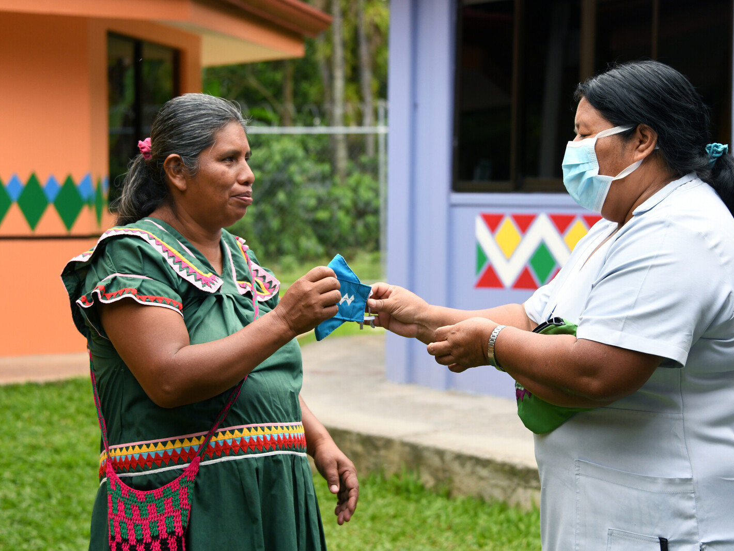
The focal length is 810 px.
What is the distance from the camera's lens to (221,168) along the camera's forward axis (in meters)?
2.35

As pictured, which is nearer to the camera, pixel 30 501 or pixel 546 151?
pixel 30 501

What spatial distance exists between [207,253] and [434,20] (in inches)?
167

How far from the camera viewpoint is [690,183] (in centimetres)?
200

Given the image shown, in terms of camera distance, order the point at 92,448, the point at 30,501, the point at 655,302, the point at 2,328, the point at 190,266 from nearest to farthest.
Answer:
1. the point at 655,302
2. the point at 190,266
3. the point at 30,501
4. the point at 92,448
5. the point at 2,328

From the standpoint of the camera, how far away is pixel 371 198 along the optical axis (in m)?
14.3

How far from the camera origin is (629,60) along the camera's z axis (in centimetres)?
547

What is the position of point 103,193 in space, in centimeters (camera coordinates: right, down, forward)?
(-267, -84, 822)

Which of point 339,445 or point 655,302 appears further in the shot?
point 339,445

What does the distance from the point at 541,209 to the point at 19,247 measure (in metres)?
4.91

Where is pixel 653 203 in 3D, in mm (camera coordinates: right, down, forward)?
(691, -172, 1966)

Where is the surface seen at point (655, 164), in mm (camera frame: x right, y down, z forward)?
(726, -280, 2052)

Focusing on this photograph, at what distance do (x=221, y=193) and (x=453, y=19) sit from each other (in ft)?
13.8

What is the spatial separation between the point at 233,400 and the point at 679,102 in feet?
4.52

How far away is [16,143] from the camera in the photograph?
7.62 m

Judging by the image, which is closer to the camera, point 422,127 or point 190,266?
point 190,266

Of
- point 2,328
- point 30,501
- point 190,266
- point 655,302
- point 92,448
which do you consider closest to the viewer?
point 655,302

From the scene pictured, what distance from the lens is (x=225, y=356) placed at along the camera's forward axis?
6.71 ft

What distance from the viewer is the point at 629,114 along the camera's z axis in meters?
2.02

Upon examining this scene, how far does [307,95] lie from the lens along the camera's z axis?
2097 cm

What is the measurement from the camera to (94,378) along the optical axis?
2.29 m

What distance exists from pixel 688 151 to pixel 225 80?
19.3 metres

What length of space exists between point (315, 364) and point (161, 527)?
492cm
